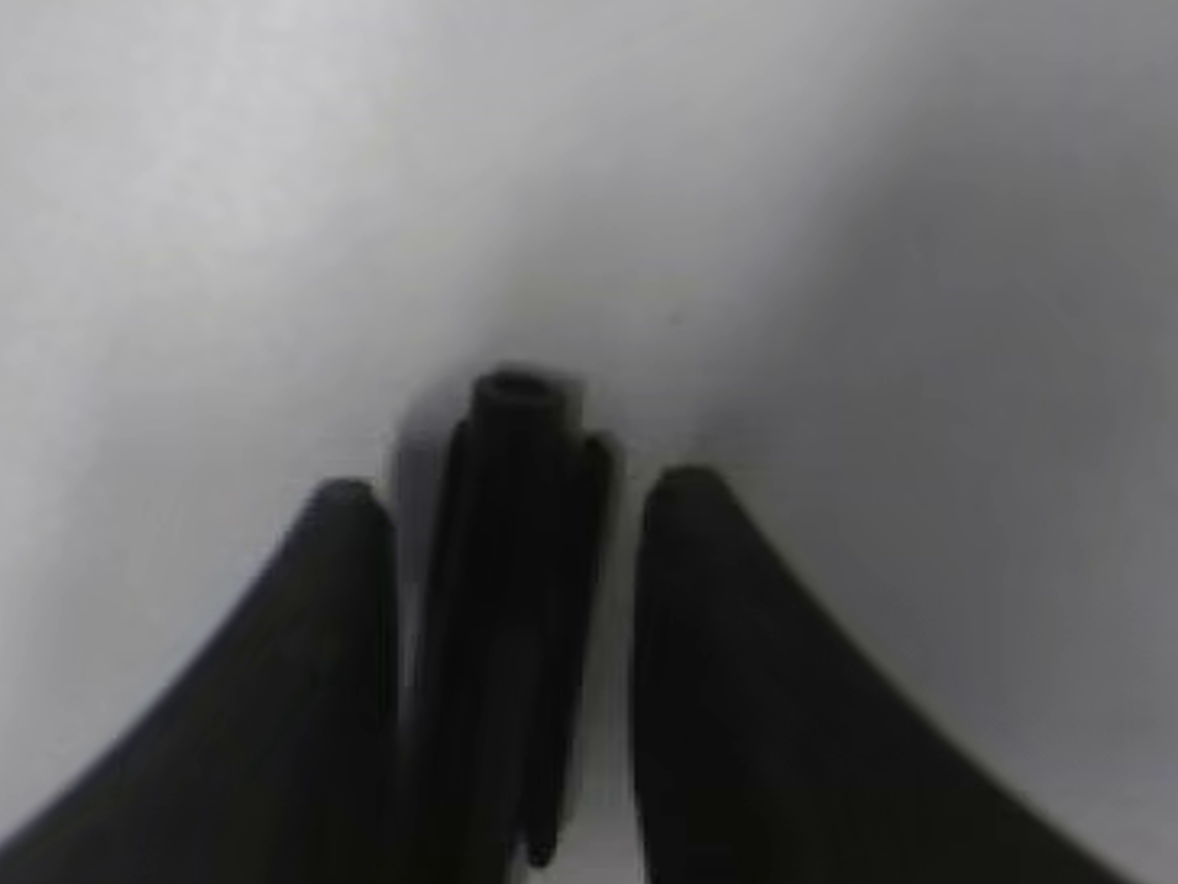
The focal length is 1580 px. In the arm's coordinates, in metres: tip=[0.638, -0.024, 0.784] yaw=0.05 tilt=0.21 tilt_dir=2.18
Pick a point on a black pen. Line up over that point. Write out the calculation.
Black pen: pixel (525, 484)
Going straight down, the gripper lands at: (522, 594)
Gap right in the picture ≈ 0.000 m
Gap up in the picture ≈ 0.009 m
Picture right, in the arm's axes = (cos(yaw), sin(yaw)) = (cos(0.05), sin(0.05)) = (0.999, 0.050)
Picture up, in the arm's axes = (-sin(yaw), cos(yaw)) = (-0.050, 0.999)
Move = gap right × picture right + gap up × picture up = 0.000 × (0.999, 0.050) + 0.009 × (-0.050, 0.999) = (0.000, 0.009) m
Goal = tip + move = (0.638, -0.024) + (0.000, 0.009) = (0.638, -0.015) m
Distance to move = √(0.000² + 0.009²) = 0.009 m
Lined up before the move (within 0.02 m)? 0.009 < 0.02, so yes
